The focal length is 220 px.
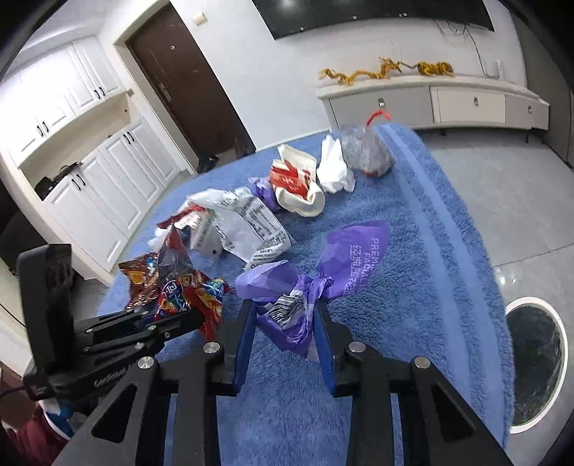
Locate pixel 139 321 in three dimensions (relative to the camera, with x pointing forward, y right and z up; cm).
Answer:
(16.7, -13.4, -6.7)

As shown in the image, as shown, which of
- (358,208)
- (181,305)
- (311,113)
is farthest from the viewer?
(311,113)

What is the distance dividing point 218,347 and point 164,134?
8.020 ft

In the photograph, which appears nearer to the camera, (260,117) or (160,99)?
(260,117)

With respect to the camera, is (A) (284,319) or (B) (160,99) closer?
(A) (284,319)

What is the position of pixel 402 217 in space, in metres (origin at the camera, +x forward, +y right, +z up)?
(0.195, 0.118, 0.032)

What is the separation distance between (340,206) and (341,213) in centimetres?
1.2

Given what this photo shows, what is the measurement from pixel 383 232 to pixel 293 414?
0.136m

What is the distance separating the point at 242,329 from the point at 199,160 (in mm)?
2312

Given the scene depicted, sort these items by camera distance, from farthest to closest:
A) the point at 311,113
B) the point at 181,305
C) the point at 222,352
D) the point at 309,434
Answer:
1. the point at 311,113
2. the point at 181,305
3. the point at 309,434
4. the point at 222,352

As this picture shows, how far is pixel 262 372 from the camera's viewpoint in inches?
6.17

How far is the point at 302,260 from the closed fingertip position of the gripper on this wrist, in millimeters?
89

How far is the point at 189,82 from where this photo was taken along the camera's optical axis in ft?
5.073

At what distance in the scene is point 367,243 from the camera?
116 millimetres

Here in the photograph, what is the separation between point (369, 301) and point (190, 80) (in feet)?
7.789

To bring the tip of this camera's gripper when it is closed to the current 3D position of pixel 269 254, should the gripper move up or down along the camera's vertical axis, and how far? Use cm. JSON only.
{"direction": "up", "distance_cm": 3.2}

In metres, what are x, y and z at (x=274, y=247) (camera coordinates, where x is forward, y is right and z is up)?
(0.206, -0.008, 0.002)

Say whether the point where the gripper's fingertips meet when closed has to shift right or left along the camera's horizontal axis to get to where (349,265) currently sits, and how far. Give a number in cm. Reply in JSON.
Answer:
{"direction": "right", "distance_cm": 3.7}

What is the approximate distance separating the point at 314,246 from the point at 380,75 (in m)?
1.266

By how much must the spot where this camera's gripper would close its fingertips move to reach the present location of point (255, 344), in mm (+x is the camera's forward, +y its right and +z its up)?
(47, -25, -44)

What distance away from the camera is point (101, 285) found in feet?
4.851

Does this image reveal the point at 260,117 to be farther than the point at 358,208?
Yes

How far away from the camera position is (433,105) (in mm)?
786

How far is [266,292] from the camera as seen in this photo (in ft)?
0.402

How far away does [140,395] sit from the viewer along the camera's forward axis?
47 millimetres

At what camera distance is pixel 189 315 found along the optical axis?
0.166 metres

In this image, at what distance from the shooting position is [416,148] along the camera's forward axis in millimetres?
252
